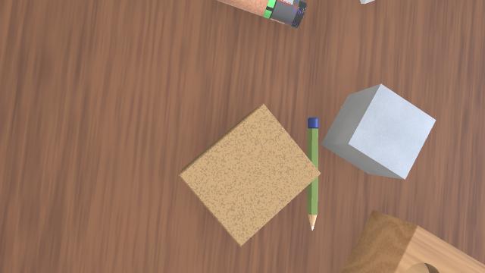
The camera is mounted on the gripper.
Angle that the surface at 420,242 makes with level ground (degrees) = 0
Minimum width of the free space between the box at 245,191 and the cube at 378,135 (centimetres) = 3.1
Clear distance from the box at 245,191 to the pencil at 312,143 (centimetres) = 1.1
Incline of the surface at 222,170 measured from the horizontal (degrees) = 0
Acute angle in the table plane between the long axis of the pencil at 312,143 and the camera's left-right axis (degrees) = 89
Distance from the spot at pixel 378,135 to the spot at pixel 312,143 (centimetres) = 5.2
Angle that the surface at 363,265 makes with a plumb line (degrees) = 0
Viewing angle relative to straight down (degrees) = 8
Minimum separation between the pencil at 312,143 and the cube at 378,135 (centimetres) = 0.4
